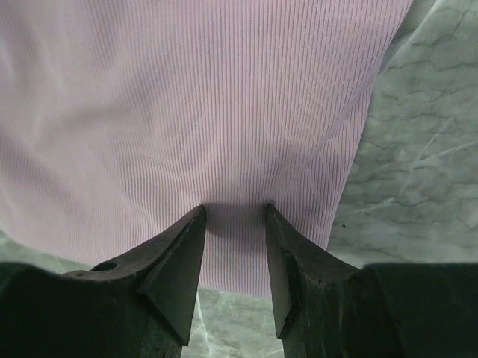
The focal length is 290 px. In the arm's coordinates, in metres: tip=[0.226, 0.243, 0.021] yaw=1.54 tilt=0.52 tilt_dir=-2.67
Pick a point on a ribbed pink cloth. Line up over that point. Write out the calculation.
Ribbed pink cloth: at (148, 110)
Spot straight below the gripper: (239, 204)
Error right in the picture ≈ -0.046 m
Error up in the picture ≈ 0.049 m
Picture right, in the arm's axes = (cos(yaw), sin(yaw)) = (cos(1.54), sin(1.54)) = (0.031, 1.000)
Picture up, in the arm's axes = (-sin(yaw), cos(yaw)) = (-1.000, 0.031)
Move = error right · picture right + error up · picture up = -0.046 · (0.031, 1.000) + 0.049 · (-1.000, 0.031) = (-0.050, -0.044) m
Goal = tip + move = (0.226, 0.243) + (-0.050, -0.044) = (0.176, 0.199) m
Distance to move = √((-0.050)² + (-0.044)²) = 0.067 m
Lined up already (within 0.02 m)? 0.067 ≥ 0.02, so no
